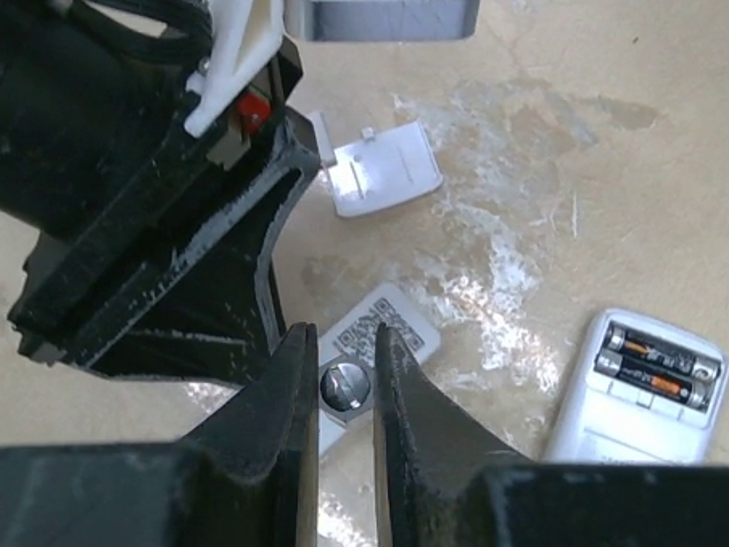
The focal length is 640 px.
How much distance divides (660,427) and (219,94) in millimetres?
206

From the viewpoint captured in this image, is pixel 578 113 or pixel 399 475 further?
pixel 578 113

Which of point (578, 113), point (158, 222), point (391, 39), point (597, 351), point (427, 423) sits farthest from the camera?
point (578, 113)

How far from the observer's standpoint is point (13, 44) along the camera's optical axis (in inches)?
5.32

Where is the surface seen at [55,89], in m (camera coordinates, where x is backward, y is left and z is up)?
(-0.141, 0.070, 0.042)

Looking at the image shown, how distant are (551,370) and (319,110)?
15.6 cm

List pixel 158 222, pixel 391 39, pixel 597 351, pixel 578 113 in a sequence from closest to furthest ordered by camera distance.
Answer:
pixel 391 39 < pixel 158 222 < pixel 597 351 < pixel 578 113

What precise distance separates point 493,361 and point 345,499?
3.35 inches

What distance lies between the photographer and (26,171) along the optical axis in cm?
14.6

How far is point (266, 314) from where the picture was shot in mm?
204

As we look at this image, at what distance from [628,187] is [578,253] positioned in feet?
0.121

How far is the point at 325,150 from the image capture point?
28.7 cm

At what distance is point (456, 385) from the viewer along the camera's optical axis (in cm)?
26.9

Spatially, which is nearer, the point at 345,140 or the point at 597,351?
the point at 597,351

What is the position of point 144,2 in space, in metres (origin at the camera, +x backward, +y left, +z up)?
(-0.129, 0.046, 0.056)

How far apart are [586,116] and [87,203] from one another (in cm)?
21.8

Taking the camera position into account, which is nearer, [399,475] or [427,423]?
[399,475]

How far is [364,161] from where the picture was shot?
286 millimetres

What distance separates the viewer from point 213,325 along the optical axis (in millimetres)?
203

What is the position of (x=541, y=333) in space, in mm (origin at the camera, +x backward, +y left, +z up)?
(-270, -75, -25)

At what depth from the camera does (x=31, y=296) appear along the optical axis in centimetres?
16.0

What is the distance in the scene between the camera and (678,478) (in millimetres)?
34
